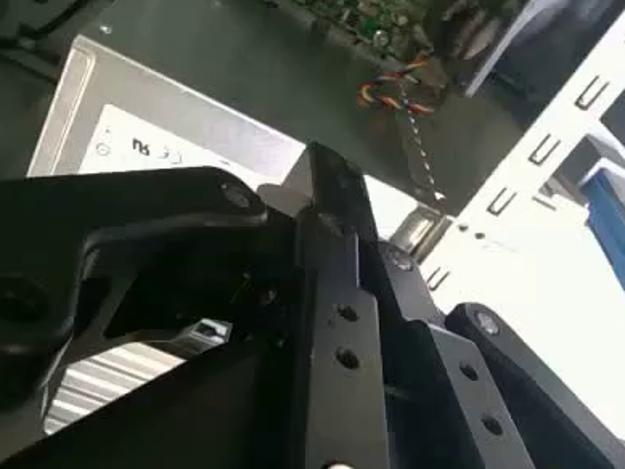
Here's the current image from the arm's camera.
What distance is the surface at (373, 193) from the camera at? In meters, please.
0.229
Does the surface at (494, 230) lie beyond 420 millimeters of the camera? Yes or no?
No
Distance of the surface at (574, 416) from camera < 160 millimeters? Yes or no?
Yes
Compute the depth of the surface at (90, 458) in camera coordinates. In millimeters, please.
63
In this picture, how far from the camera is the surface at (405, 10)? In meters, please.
0.332
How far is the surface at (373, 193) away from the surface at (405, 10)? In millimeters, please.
149
